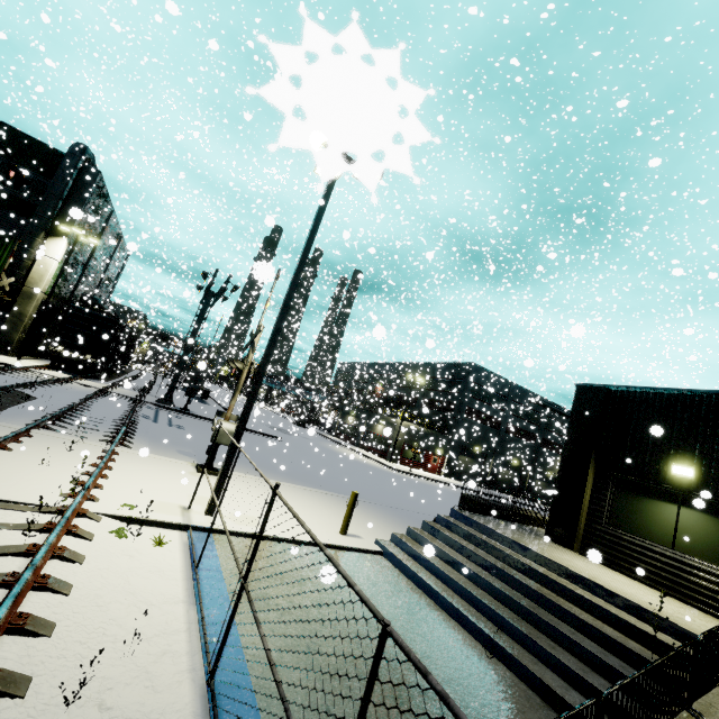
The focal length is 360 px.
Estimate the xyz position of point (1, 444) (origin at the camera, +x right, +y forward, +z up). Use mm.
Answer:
(-8242, 8281, -1954)

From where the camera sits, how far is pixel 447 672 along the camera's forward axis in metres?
5.43

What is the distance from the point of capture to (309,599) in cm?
623

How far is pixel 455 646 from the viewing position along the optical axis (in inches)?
245

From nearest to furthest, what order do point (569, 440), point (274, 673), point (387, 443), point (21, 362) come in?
point (274, 673) → point (569, 440) → point (21, 362) → point (387, 443)

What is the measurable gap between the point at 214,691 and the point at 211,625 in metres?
1.25

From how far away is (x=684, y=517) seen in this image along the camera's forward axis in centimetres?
887

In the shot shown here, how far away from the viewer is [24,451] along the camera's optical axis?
8469mm

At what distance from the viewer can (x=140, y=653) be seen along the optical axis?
4008 millimetres

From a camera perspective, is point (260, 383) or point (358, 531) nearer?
point (260, 383)

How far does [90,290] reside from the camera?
38.2 metres

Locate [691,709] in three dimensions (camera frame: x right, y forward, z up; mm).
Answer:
(4040, 4375, -4259)

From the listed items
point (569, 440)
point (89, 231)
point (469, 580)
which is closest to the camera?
point (469, 580)

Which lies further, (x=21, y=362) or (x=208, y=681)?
(x=21, y=362)

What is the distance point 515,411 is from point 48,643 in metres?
53.7

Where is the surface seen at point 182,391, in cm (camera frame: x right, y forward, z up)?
(-2599, 5281, -470)

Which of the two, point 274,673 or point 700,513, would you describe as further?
point 700,513

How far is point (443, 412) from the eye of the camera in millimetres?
48156

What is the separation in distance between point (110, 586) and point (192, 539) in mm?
2017

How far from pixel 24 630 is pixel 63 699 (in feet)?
2.98

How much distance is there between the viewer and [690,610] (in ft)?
25.5

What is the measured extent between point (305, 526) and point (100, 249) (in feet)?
144

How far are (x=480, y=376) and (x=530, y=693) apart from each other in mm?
44079
